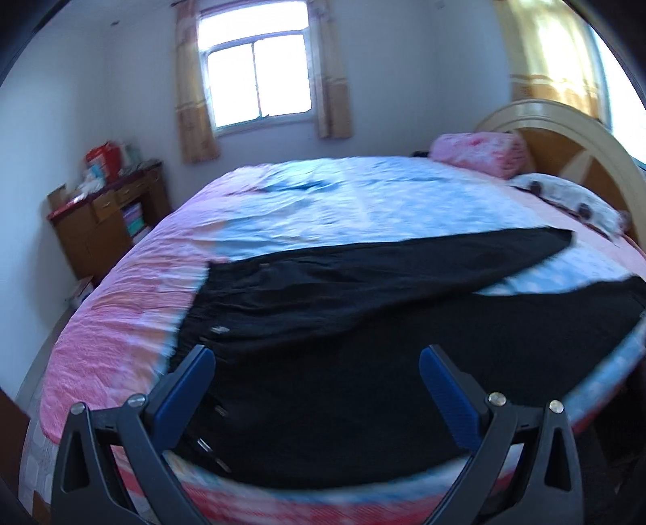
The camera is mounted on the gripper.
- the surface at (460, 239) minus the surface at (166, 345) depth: 17.8 centimetres
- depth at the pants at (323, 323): 29.7 centimetres
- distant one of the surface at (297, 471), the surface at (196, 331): The surface at (196, 331)
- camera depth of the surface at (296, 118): 194.2 centimetres
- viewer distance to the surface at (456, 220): 54.4 centimetres
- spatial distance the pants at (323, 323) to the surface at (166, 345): 21.5 centimetres
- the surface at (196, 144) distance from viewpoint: 186.7 centimetres
